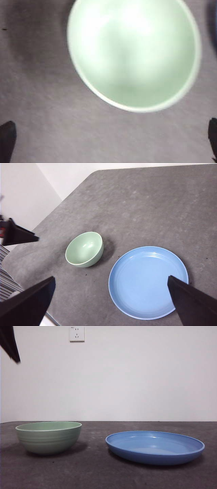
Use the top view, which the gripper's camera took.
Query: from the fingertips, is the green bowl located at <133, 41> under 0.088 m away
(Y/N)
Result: N.
